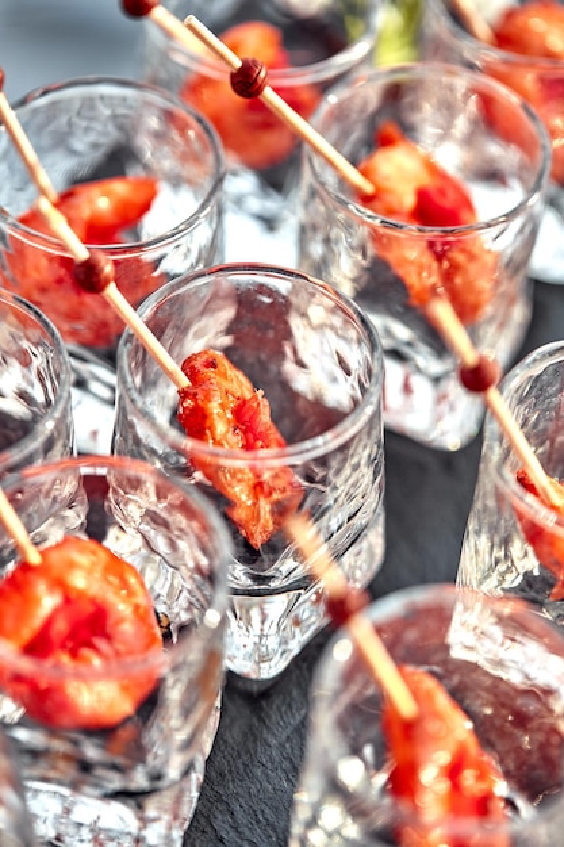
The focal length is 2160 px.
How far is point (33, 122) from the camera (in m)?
0.458
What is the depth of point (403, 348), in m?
0.448
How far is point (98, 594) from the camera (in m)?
0.346
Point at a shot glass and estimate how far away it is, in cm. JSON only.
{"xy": [309, 420], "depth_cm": 41.2}
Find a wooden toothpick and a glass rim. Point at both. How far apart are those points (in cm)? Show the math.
Wooden toothpick: at (355, 620), depth ≈ 32.6 cm
Glass rim: at (257, 455), depth ≈ 35.8 cm
Difference in the image plane ≈ 2.9 cm
Depth difference = 35.8 − 32.6 = 3.2 cm
Straight-line distance = √(difference in the image plane² + depth difference²) = √(2.9² + 3.2²) = 4.3 cm
